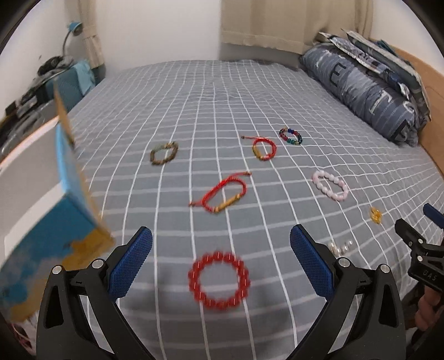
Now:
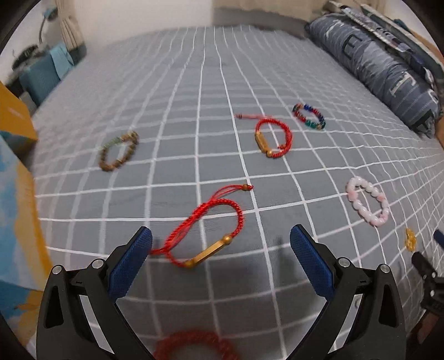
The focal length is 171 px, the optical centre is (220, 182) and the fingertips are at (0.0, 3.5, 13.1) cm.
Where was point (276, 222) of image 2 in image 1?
[265, 192]
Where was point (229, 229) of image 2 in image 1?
[239, 192]
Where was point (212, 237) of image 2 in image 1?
[229, 196]
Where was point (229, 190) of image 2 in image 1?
[238, 175]
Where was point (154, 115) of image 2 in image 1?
[185, 133]
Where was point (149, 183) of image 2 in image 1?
[189, 172]
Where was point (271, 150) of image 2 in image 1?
[262, 156]
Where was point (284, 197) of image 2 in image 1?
[269, 179]
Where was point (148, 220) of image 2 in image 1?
[190, 190]
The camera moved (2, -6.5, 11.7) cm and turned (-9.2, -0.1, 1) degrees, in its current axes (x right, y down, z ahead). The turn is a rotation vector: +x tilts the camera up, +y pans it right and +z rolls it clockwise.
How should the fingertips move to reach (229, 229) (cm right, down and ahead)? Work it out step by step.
Same point in image 1: (239, 192)
Lens distortion: small
Without the rotation = (239, 192) rotated by (9.2, 0.1, -1) degrees = (239, 164)
Disparity in y = 164 - 229 = -65 px
Pixels from centre = 164 - 182 = -18 px
Depth = (focal length × move down - pixels from centre × move ahead) / disparity = (171 × (-6.5) - (-18) × 11.7) / (-65) = (-1111.5 - (-210.6)) / (-65) = -900.9 / (-65) = 13.9 cm
Right of the camera ≈ 0.7 cm
Down from the camera ≈ 4.0 cm
Offset = (right, down, depth) - fingertips = (0.7, 4.0, 13.9) - (0.0, 3.5, 13.1) = (0.7, 0.5, 0.8) cm
Is that point where the fingertips would close? maybe
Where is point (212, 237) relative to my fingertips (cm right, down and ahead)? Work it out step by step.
Same point in image 1: (229, 196)
Lens distortion: small
Without the rotation = (229, 196) rotated by (9.2, 0.1, -1) degrees = (229, 168)
Disparity in y = 168 - 237 = -69 px
Pixels from centre = 168 - 182 = -14 px
Depth = (focal length × move down - pixels from centre × move ahead) / disparity = (171 × (-6.5) - (-14) × 11.7) / (-69) = (-1111.5 - (-163.8)) / (-69) = -947.7 / (-69) = 13.7 cm
Right of the camera ≈ -0.6 cm
Down from the camera ≈ 4.6 cm
Offset = (right, down, depth) - fingertips = (-0.6, 4.6, 13.7) - (0.0, 3.5, 13.1) = (-0.6, 1.1, 0.6) cm
Is that point where the fingertips would close? maybe
